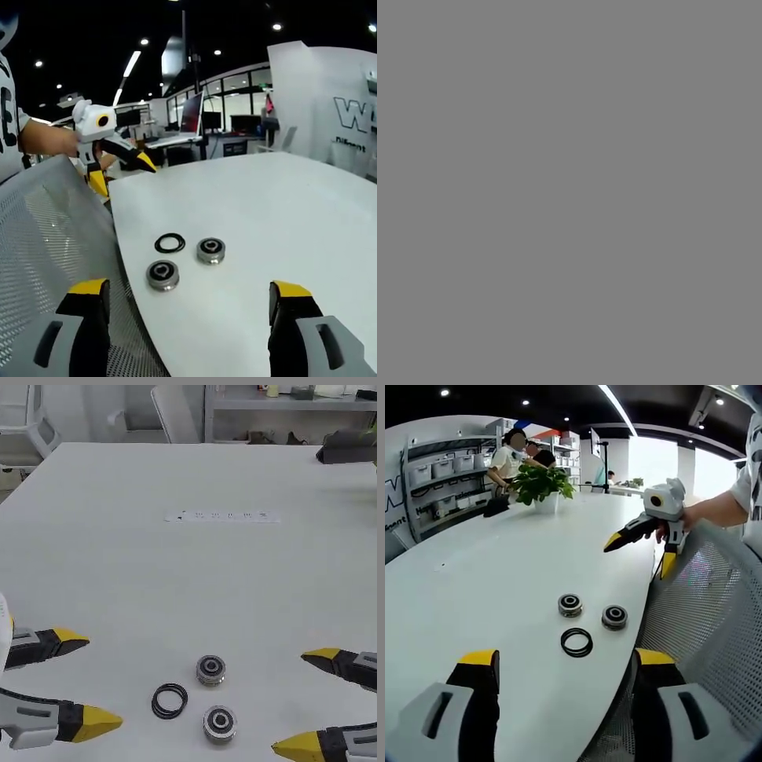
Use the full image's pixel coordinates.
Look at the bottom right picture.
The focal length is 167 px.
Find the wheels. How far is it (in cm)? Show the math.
Pixel: (571, 606)
Edges: (558, 605), (582, 605)
Span in the image = 582 - 558 = 24 px
Actual span ~ 4.1 cm
Distance from the camera = focal length * actual span / span in the image = 167 * 4.1 / 24 = 28.5 cm
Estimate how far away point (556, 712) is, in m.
0.149
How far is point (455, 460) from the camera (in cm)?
135.6
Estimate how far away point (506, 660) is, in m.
0.207
